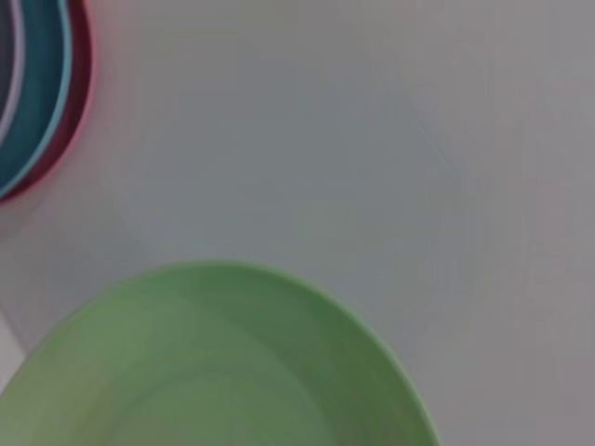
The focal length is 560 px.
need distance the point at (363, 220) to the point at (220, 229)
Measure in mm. The actual distance between the point at (363, 220) and the point at (220, 229) is close to 90 millimetres.
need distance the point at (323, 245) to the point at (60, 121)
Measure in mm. The actual distance between the point at (323, 245) and the point at (60, 121) is close to 171 millimetres.
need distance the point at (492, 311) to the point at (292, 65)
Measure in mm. The actual distance between the point at (492, 311) and the point at (292, 65) is close to 183 millimetres.
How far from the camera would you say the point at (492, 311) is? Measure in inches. Measured from the camera, the point at (492, 311) is 12.6 inches away.
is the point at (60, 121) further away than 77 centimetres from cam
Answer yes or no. No
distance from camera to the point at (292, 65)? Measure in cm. Measured from the camera, the point at (292, 65) is 33.4 centimetres away.
